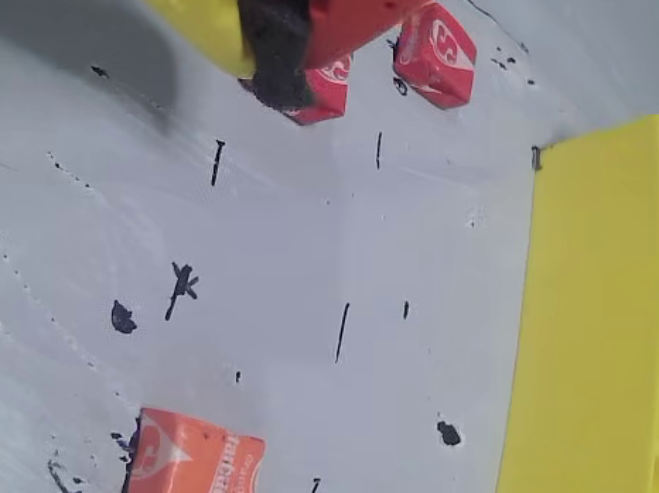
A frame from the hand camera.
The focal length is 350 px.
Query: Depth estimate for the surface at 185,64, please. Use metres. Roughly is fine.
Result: 0.17 m
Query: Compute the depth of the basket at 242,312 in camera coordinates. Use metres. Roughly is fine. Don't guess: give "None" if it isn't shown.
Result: None
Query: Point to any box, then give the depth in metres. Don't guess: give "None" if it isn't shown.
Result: 597,356, 0.28 m
